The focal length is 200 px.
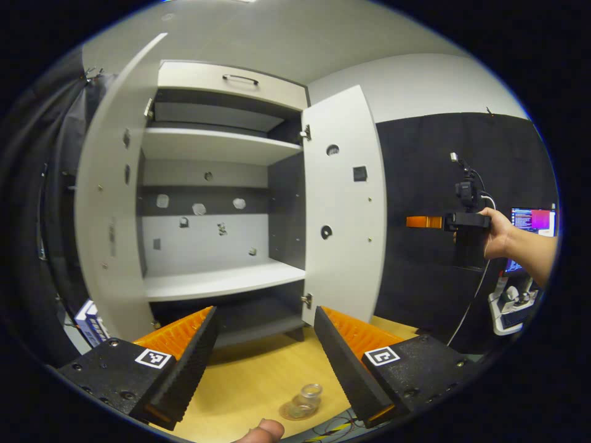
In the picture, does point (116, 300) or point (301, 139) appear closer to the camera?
point (116, 300)

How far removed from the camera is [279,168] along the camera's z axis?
2.332 ft

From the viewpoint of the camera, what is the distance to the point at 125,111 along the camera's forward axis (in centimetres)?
14.4

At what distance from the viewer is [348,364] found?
0.070 metres

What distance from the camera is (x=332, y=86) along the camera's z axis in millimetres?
1768

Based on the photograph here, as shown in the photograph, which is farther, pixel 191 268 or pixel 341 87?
pixel 341 87

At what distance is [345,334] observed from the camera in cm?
10.1

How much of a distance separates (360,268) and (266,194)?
20.56 inches

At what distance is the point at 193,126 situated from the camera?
583 mm

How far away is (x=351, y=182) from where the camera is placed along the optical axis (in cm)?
44.4

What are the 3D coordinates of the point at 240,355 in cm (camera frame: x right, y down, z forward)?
(-16.6, 52.5, 50.7)

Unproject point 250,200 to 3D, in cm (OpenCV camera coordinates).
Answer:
(-17.4, -9.3, 75.6)

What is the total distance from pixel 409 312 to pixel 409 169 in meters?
1.112

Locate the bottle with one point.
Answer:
[308, 397]

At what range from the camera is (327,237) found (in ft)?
1.672

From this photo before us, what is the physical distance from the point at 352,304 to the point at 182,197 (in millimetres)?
643

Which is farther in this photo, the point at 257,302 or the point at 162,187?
the point at 257,302

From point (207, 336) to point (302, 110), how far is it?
2.185 feet
